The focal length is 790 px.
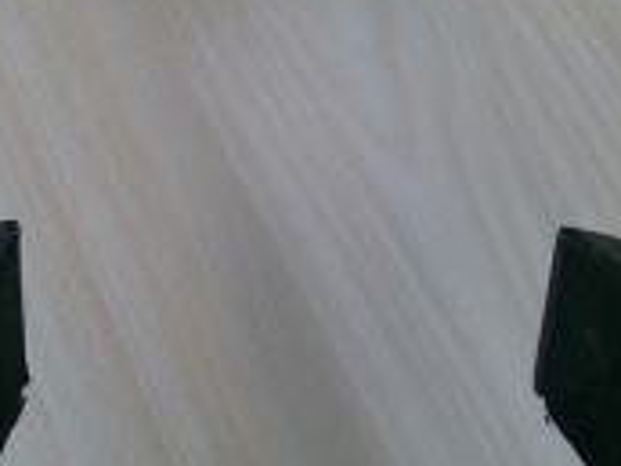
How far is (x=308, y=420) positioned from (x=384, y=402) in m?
0.02

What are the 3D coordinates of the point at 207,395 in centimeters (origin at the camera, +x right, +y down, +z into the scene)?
(-3.1, 4.8, 23.1)

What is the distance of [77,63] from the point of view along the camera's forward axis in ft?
0.77

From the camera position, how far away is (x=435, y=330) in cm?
24.7

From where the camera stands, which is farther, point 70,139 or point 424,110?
point 424,110

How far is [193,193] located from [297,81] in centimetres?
4.9

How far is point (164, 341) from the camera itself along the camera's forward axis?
230 millimetres

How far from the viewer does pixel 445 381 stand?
246mm

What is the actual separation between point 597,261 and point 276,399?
154mm

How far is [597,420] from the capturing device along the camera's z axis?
94mm

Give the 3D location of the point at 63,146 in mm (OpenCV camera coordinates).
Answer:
(-76, -26, 231)

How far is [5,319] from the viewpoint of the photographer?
9.0 centimetres

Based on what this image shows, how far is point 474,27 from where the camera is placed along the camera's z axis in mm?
262

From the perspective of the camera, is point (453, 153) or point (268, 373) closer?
point (268, 373)

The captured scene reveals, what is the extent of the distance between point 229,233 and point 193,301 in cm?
2.4

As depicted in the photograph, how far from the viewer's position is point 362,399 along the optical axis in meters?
0.24

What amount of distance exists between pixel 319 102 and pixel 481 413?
107 mm

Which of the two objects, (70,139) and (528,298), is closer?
(70,139)

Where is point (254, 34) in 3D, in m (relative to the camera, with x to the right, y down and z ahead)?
(-0.018, -0.063, 0.247)

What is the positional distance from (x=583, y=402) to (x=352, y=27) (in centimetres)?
18.0

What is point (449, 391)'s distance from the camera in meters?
0.25
